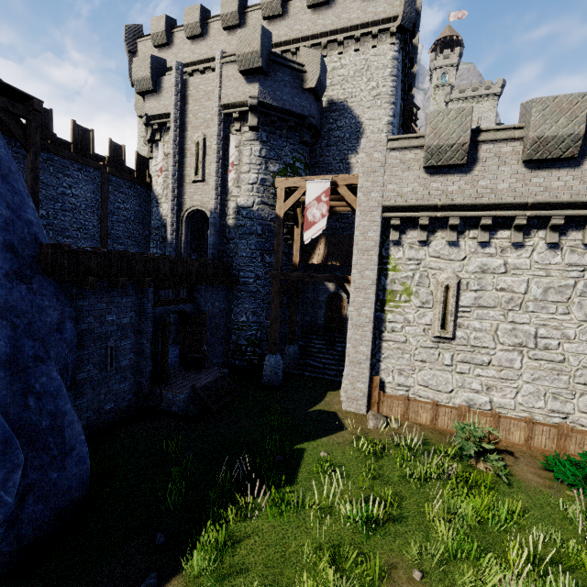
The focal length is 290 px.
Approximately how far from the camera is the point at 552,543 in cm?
653

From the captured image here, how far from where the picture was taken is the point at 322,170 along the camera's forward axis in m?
18.6

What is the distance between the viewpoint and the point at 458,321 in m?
11.0

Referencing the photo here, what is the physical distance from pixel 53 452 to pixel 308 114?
17.8 m

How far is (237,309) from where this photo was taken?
54.0 feet

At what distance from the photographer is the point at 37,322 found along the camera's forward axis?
698cm

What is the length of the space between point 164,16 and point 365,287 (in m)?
24.9

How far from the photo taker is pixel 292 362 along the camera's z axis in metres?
16.4

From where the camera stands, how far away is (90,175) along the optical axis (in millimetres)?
15578

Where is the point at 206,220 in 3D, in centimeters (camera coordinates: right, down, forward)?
(-567, -477, 1919)

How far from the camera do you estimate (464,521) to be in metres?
6.54

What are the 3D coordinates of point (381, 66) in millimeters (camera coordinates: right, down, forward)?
(5115, -13257, 17141)

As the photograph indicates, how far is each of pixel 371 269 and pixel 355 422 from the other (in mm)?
5862

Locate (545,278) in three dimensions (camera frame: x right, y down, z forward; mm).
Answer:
(8592, -516, 10016)

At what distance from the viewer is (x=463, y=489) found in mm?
7906

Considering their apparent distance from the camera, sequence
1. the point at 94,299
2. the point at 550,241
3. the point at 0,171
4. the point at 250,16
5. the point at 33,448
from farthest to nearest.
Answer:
the point at 250,16
the point at 550,241
the point at 94,299
the point at 0,171
the point at 33,448

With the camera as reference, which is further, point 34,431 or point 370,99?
point 370,99

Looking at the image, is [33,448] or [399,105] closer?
[33,448]

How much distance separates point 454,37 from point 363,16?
76.5 meters

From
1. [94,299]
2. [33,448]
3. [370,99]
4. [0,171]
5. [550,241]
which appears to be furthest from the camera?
[370,99]

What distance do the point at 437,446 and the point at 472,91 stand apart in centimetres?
8392

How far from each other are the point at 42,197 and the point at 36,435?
40.2 ft

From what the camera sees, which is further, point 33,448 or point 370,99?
point 370,99
